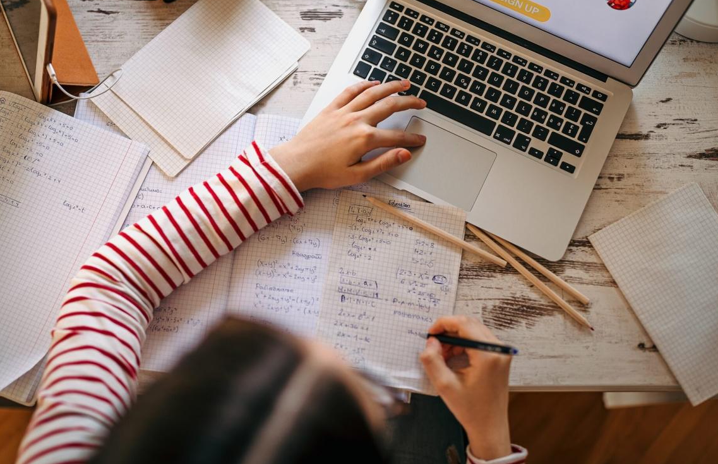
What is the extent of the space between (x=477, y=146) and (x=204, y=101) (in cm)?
40

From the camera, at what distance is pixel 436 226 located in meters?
0.74

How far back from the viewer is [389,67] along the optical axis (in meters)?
0.79

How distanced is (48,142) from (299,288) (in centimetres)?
41

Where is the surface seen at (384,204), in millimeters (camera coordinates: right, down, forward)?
(35, -38, 741)

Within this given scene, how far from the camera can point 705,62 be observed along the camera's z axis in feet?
2.71

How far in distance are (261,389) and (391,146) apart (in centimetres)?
40

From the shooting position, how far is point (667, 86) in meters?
0.82

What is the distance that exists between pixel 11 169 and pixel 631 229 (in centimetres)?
86

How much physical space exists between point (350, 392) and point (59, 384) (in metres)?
0.35

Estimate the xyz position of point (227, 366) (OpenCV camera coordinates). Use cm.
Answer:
(-12, 12, 47)

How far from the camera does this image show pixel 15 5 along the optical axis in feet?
2.39

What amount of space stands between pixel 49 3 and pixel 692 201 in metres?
0.86

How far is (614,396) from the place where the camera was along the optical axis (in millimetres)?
960

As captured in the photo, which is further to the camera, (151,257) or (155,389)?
(151,257)

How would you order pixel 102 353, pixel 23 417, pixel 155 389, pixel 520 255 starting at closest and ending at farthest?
pixel 155 389
pixel 102 353
pixel 520 255
pixel 23 417

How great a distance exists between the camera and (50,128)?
0.74 metres

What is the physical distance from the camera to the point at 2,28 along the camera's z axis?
2.58 feet

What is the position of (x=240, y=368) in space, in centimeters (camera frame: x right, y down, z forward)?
(-10, 12, 47)

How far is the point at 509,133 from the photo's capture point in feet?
2.50

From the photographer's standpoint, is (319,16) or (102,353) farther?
(319,16)

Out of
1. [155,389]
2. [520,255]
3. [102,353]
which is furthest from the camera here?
[520,255]

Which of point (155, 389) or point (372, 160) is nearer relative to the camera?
point (155, 389)
